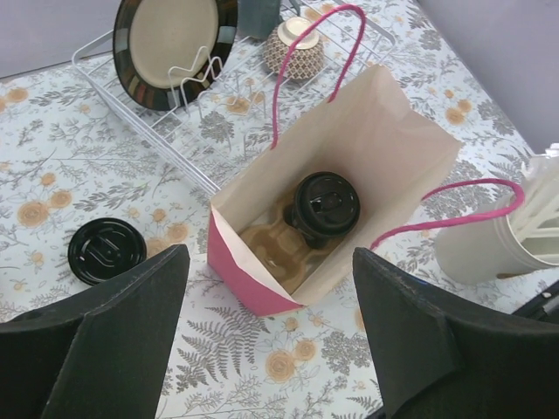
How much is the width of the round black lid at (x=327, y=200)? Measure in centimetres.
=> 8.2 cm
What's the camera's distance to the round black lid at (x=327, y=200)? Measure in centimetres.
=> 43.4 cm
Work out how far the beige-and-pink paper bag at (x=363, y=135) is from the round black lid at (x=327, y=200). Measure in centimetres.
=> 9.3 cm
